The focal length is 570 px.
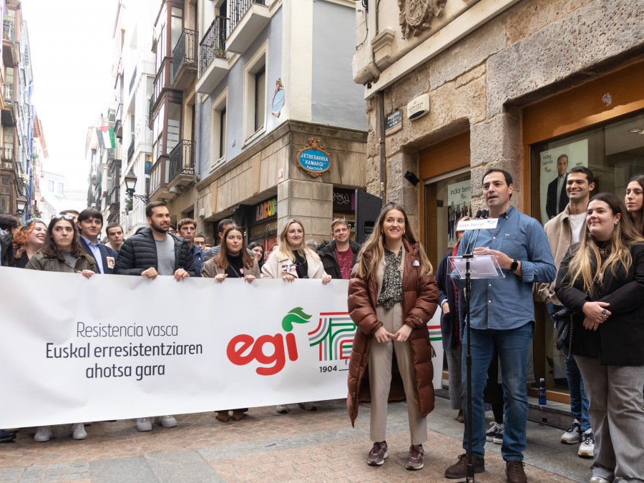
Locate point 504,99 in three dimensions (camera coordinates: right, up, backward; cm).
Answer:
(191, 148, -591)

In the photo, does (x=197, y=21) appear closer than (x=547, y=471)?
No

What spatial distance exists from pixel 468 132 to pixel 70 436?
17.3ft

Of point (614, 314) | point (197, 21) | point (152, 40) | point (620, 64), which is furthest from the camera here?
point (152, 40)

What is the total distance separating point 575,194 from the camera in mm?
4342

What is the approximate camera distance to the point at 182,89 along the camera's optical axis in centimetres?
2124

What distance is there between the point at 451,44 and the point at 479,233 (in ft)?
12.0

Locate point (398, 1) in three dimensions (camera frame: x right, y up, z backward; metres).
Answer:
(1.04, 3.26, -7.76)

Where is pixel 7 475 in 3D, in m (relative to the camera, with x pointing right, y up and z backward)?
(-2.02, -1.51, -3.80)

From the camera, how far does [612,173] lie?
5.19 meters

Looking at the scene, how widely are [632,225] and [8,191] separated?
42.3 m

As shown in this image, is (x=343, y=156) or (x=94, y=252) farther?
(x=343, y=156)

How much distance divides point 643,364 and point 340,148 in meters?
9.96

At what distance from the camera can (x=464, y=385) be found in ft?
12.8

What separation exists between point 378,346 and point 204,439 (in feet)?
5.73

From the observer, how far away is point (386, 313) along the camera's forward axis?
160 inches

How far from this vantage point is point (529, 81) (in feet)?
18.3

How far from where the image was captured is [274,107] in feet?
42.5

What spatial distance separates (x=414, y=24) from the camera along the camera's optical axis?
289 inches

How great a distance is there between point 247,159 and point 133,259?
944cm

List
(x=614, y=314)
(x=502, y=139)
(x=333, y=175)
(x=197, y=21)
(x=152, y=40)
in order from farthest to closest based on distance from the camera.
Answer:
(x=152, y=40) → (x=197, y=21) → (x=333, y=175) → (x=502, y=139) → (x=614, y=314)

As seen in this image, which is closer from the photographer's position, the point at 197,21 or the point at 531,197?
the point at 531,197

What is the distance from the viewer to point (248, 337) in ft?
17.9
